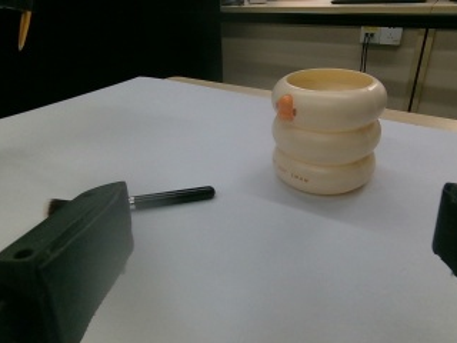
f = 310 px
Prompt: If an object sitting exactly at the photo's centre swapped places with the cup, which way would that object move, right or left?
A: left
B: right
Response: B

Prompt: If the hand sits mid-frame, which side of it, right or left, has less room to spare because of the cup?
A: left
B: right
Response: B

